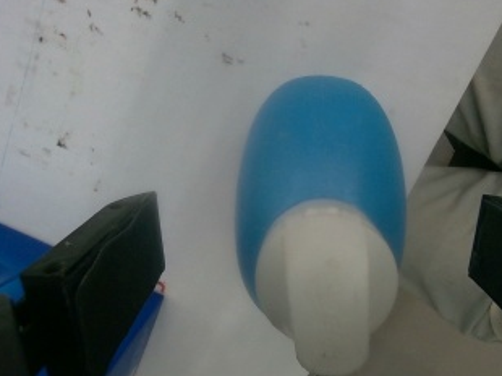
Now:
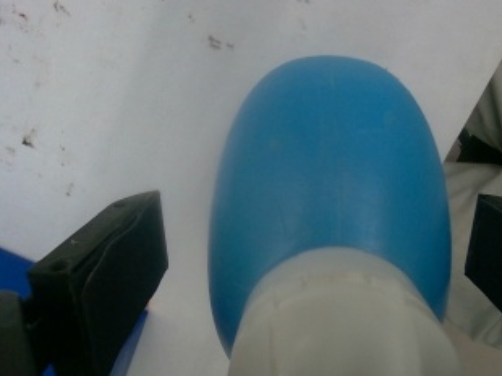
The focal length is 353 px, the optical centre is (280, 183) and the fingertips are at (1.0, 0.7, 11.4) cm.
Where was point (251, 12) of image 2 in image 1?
[259, 32]
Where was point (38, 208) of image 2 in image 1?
[68, 202]
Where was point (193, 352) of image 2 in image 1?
[204, 334]
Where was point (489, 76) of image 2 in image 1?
[464, 89]
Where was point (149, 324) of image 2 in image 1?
[164, 308]
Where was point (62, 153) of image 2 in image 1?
[91, 153]
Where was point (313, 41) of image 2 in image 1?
[312, 57]
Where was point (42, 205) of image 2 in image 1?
[72, 199]
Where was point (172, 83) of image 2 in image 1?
[189, 93]
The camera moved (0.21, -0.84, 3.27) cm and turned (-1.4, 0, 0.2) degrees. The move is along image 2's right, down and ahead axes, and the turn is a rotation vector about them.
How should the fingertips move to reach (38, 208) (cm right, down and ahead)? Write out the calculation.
Same point in image 1: (68, 202)
Lens distortion: small
Corrected for the turn = (68, 202) rotated by (1.4, 0, -0.2) degrees = (68, 194)
Disparity in x = 68 − 38 = 30 px
Pixels from centre = 68 − 280 = -212 px
Depth = (focal length × move right − pixels from centre × move ahead) / disparity = (353 × 0.21 − (-212) × 3.27) / 30 = (74.13 − (-693.24)) / 30 = 767.37 / 30 = 25.6 cm
Right of the camera ≈ -17.8 cm
Down from the camera ≈ 1.8 cm
From the fingertips = (right, down, depth) − fingertips = (-17.8, 1.8, 25.6) − (1.0, 0.7, 11.4) = (-18.8, 1.1, 14.2) cm
Between the fingers? no
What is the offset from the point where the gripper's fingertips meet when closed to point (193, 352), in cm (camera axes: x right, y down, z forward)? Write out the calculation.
Same point in image 1: (204, 334)
Lens distortion: small
Corrected for the turn = (204, 334) rotated by (1.4, 0, -0.2) degrees = (205, 324)
Disparity in y = 324 − 352 = -28 px
Pixels from centre = 324 − 183 = 141 px
Depth = (focal length × move down − pixels from centre × move ahead) / disparity = (353 × (-0.84) − 141 × 3.27) / (-28) = (-296.52 − 461.07) / (-28) = -757.59 / (-28) = 27.1 cm
Right of the camera = (x − centre x) × depth / focal length = (193 − 280) × 27.1 / 353 = -6.7 cm
Down from the camera = (y − centre y) × depth / focal length = (352 − 183) × 27.1 / 353 = 13.0 cm
From the fingertips = (right, down, depth) − fingertips = (-6.7, 13.0, 27.1) − (1.0, 0.7, 11.4) = (-7.7, 12.3, 15.7) cm
Between the fingers? no
